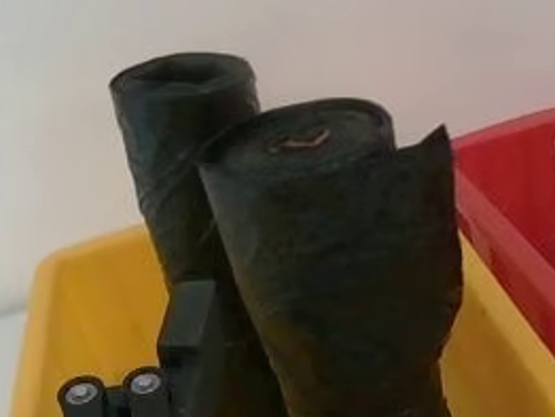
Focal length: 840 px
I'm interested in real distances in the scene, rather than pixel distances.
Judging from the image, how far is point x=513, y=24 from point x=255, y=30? 6.2 inches.
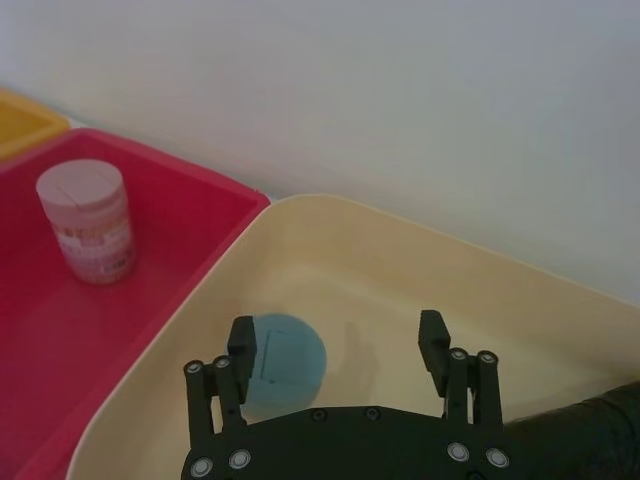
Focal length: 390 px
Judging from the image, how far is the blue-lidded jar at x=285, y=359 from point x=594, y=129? 10.2 inches.
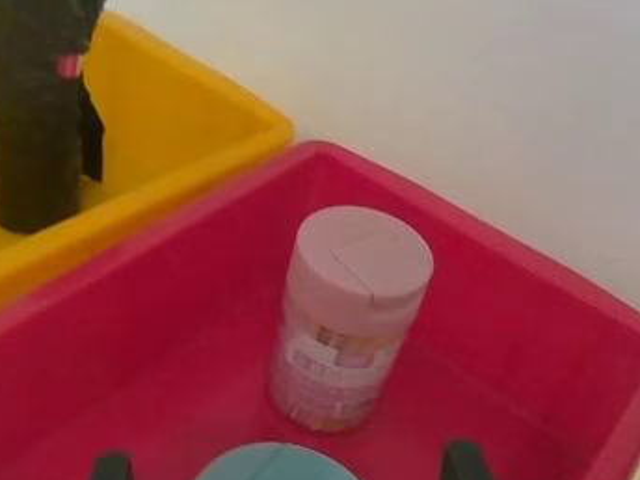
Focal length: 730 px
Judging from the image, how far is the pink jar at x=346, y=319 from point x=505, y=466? 4.2 inches.
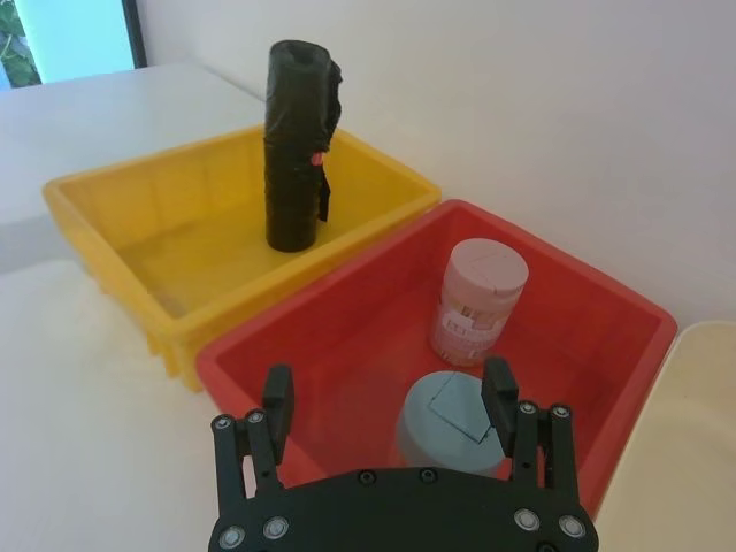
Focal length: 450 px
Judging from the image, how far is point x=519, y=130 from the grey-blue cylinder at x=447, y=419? 11.8 inches.
